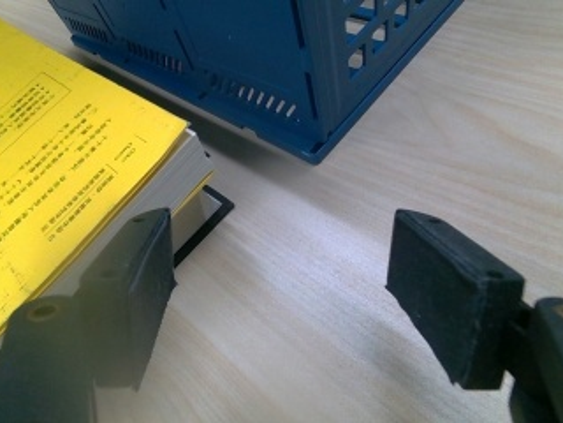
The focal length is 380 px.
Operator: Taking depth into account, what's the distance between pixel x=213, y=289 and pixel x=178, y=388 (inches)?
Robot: The distance is about 1.5 inches.
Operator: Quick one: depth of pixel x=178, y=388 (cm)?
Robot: About 13.8 centimetres from the camera.
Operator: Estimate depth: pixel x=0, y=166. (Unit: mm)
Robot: Somewhere near 140 millimetres.
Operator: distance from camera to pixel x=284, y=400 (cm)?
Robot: 13.0 centimetres or so.
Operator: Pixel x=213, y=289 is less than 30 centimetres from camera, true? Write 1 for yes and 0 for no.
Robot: 1
